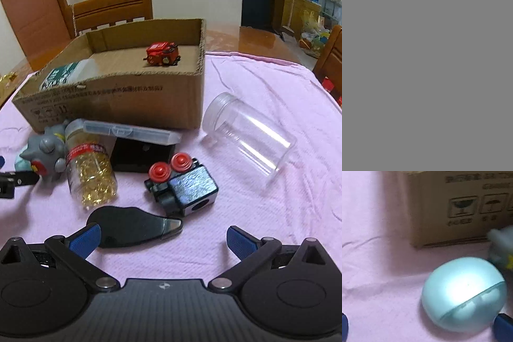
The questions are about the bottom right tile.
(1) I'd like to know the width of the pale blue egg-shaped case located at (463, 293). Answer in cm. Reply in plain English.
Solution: Around 5.0 centimetres, I'd say.
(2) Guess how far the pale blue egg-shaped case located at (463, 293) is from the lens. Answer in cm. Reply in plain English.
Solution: Its depth is about 13.0 centimetres.
